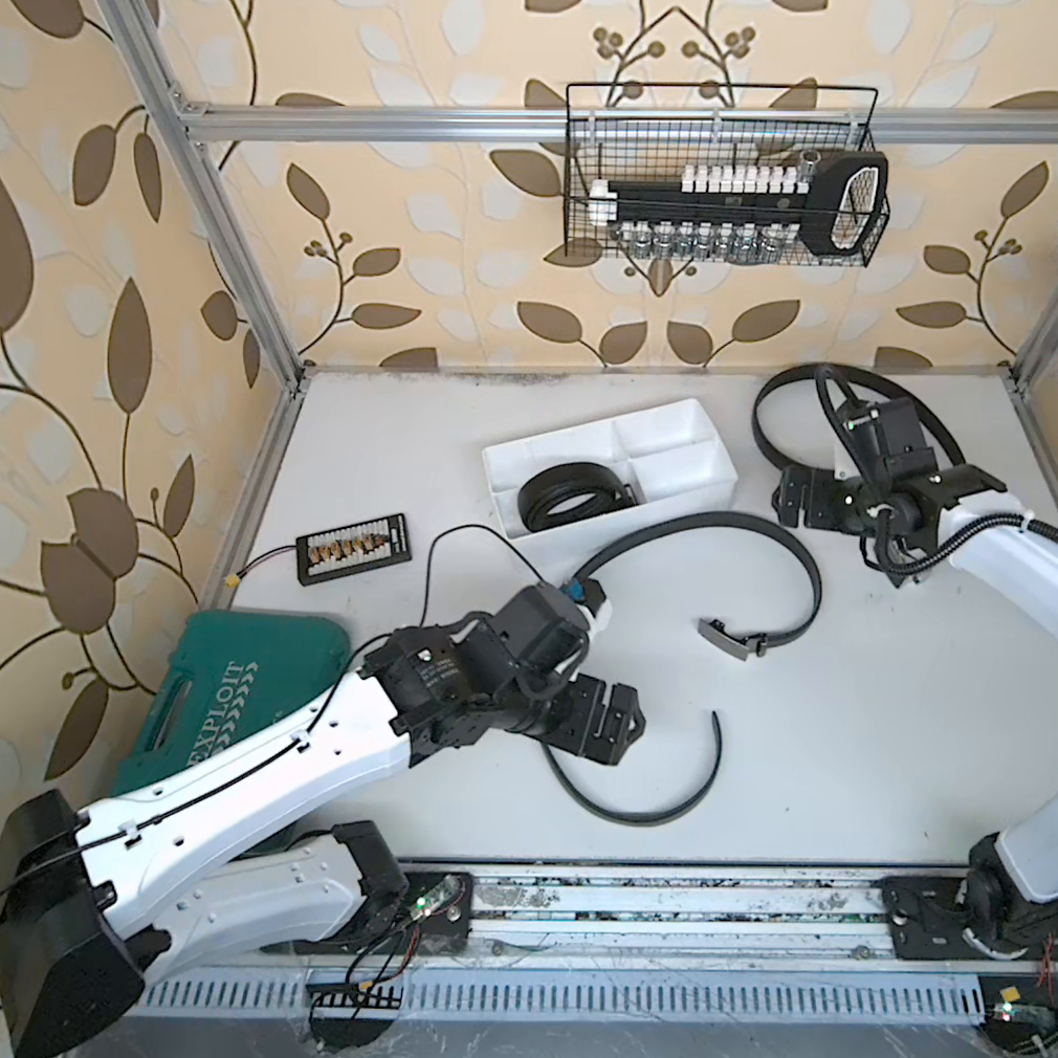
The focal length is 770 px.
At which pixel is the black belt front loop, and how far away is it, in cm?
(544, 499), 95.2 cm
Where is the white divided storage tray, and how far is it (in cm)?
(670, 453), 104.5 cm
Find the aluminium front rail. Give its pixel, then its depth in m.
(454, 923), 0.745 m
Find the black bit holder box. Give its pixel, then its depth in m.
(357, 547), 1.003 m
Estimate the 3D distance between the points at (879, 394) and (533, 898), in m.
0.846
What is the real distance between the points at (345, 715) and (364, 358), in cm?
85.3
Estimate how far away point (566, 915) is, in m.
0.766
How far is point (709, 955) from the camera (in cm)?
74.3
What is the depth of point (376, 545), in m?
1.010
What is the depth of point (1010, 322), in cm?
120.0
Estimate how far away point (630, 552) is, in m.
1.027
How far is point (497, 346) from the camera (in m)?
1.228
